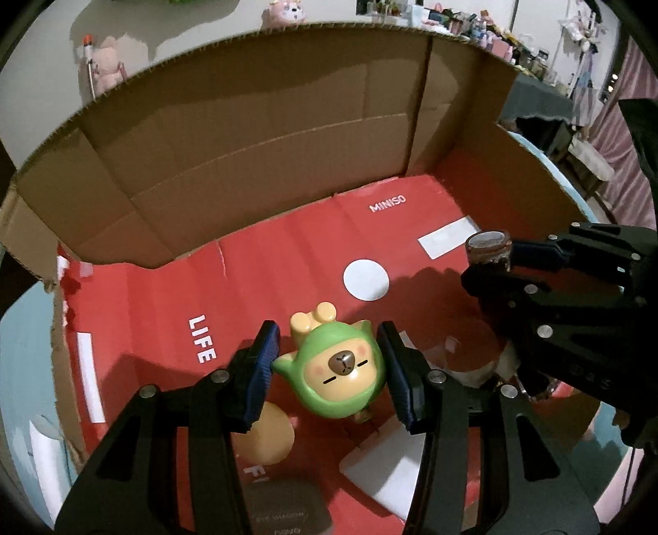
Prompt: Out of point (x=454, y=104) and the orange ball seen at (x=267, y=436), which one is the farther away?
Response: point (x=454, y=104)

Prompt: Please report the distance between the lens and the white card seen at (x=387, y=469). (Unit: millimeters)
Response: about 88 mm

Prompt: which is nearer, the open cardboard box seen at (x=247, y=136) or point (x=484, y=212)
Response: the open cardboard box seen at (x=247, y=136)

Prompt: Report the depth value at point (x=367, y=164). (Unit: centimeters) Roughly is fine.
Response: about 19 cm

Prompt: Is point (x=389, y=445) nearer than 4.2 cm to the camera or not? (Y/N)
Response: N

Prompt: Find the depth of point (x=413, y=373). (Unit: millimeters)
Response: about 78 mm

